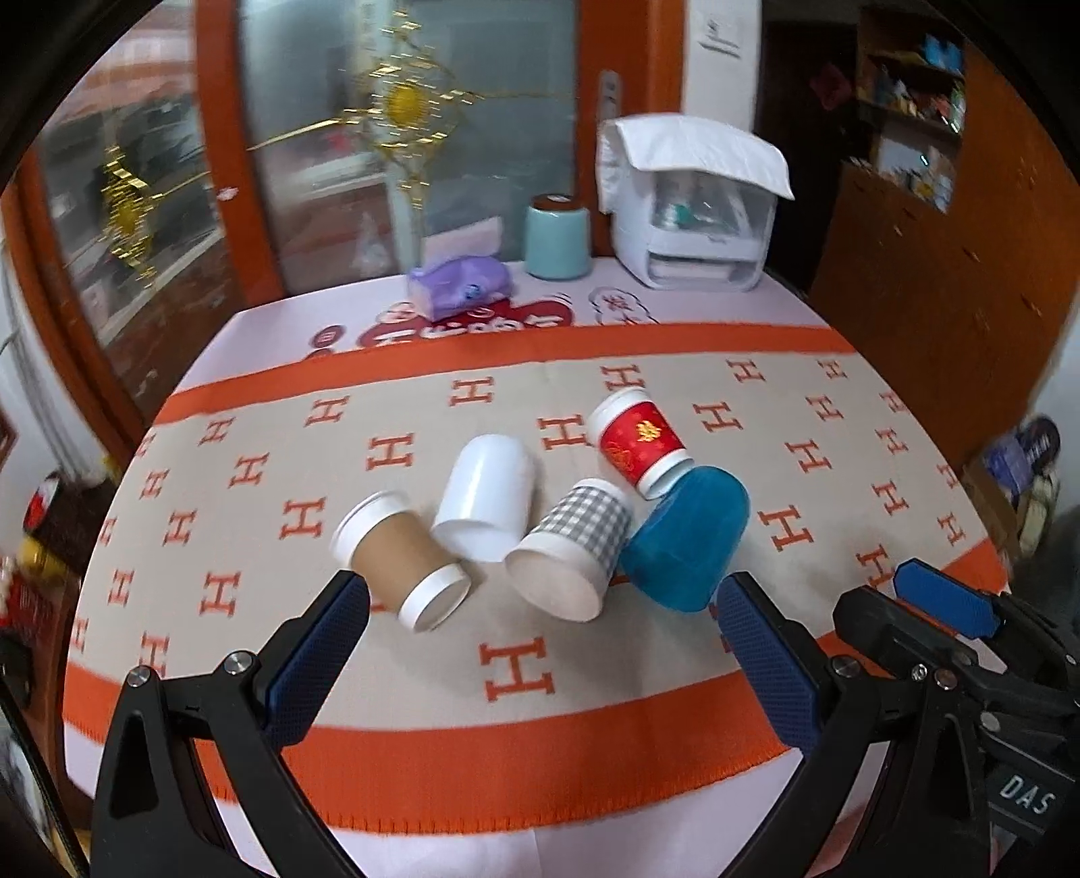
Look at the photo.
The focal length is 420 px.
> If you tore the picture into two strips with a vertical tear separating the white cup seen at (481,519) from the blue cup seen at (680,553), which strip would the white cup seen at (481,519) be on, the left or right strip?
Left
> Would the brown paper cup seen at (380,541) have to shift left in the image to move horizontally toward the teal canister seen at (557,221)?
No
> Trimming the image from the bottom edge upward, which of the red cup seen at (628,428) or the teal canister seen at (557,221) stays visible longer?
The teal canister
